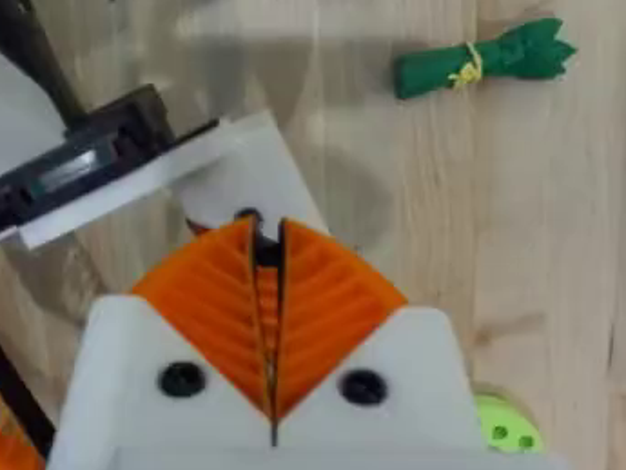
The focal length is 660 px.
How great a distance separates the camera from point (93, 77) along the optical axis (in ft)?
1.227

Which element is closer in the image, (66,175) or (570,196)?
(66,175)

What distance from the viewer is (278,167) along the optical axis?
212 mm

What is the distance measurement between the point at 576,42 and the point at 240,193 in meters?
0.277

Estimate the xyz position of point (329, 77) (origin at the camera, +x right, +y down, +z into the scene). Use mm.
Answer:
(9, -93, 390)

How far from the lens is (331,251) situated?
16.5 cm

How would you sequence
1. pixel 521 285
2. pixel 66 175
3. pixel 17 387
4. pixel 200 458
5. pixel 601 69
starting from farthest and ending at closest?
pixel 521 285, pixel 601 69, pixel 17 387, pixel 66 175, pixel 200 458

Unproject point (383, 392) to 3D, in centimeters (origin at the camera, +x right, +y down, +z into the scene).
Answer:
(1.2, 2.8, 12.1)

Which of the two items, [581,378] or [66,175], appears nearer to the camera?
[66,175]

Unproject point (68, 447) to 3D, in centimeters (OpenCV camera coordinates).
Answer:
(-4.0, 3.5, 10.6)

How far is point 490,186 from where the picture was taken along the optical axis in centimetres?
41.8

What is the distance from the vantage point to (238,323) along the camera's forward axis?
0.140 meters

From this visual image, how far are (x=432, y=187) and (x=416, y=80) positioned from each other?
7.2cm

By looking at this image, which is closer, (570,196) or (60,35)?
(60,35)

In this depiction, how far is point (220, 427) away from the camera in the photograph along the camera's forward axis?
0.111 meters

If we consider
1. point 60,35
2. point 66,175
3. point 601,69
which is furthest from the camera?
point 601,69

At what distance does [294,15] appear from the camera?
37.8 centimetres

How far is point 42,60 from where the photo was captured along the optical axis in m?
0.207

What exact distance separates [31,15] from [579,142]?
1.075 ft

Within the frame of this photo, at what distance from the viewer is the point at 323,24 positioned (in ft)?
1.252

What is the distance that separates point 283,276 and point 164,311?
31 millimetres

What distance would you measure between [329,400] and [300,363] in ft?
0.041

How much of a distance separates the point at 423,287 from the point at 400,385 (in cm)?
31.3
